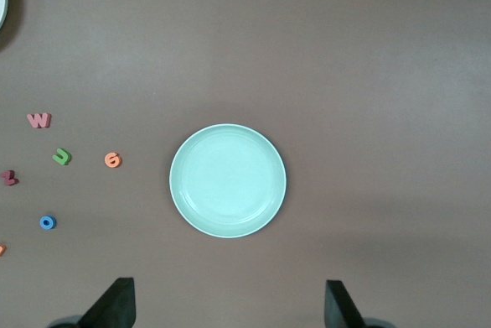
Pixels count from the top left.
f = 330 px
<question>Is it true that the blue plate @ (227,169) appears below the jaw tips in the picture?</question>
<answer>No.</answer>
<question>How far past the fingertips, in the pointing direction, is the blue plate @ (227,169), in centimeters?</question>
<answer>Close to 41.0 cm.</answer>
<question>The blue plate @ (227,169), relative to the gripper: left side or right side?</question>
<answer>Should be left.</answer>
